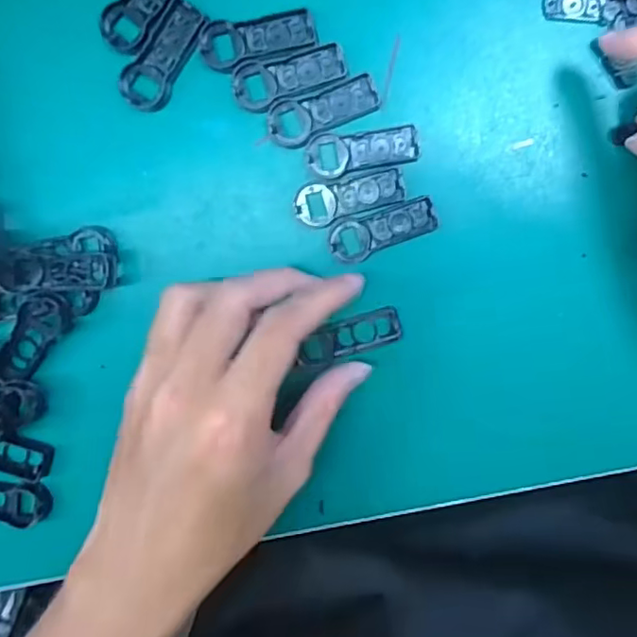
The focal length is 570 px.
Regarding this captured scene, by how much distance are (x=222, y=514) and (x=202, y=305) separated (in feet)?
0.279

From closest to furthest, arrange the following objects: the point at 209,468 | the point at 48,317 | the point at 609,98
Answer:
the point at 209,468 < the point at 609,98 < the point at 48,317

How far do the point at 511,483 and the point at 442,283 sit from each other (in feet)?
0.370

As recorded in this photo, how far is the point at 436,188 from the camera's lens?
0.272 meters

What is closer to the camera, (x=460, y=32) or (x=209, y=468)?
(x=209, y=468)

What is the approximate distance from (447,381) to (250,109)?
0.554 feet

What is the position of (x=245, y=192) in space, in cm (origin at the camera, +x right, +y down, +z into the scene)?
(-3.6, -6.4, 28.6)

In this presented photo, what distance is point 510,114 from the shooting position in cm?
26.4

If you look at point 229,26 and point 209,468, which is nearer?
point 209,468

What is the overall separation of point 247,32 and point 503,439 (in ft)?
0.787

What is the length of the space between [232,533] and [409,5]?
24.9 centimetres

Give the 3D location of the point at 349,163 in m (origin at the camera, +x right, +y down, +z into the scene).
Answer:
(0.015, -0.076, 0.273)

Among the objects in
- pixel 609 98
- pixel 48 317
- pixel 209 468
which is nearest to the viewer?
pixel 209 468

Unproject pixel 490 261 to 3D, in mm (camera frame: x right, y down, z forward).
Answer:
(87, -29, 280)

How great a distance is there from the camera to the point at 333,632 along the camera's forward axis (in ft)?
0.833

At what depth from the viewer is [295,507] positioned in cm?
31.2

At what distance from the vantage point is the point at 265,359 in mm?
230

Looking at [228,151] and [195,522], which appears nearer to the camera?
[195,522]

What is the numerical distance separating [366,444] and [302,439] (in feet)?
0.169

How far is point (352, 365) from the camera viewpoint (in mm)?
282

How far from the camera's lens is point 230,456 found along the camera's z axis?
0.227 metres

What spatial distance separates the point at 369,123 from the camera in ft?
0.883

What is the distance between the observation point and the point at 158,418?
0.779 ft
